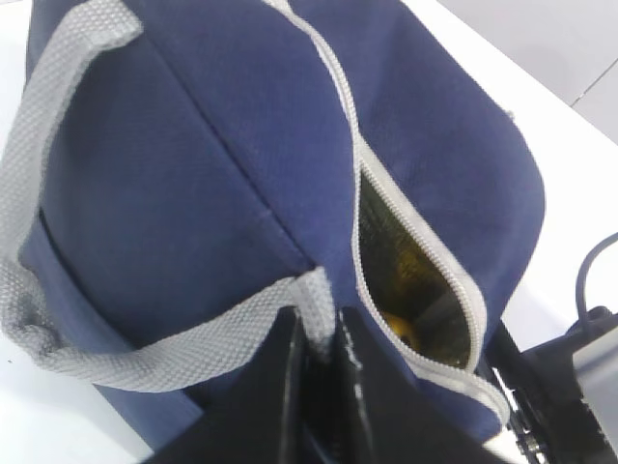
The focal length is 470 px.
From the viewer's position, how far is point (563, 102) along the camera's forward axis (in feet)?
2.460

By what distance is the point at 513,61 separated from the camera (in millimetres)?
793

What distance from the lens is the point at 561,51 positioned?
747mm

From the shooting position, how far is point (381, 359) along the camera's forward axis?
0.087 metres

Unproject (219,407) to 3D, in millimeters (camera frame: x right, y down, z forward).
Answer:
(-15, 33, 83)

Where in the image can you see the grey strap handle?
(144,352)

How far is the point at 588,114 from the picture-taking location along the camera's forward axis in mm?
764

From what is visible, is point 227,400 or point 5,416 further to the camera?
point 5,416

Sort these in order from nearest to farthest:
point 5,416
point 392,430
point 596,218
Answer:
point 392,430
point 5,416
point 596,218

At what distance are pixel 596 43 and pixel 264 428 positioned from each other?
0.827m

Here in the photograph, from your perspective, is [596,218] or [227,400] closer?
[227,400]

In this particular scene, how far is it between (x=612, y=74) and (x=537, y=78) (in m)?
0.106

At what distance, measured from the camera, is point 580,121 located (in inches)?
28.98

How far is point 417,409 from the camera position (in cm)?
7.8

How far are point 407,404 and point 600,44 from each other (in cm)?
81.0

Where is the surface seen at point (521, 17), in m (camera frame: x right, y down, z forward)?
(0.336, -0.313, 0.757)

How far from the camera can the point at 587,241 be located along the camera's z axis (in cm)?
55.1
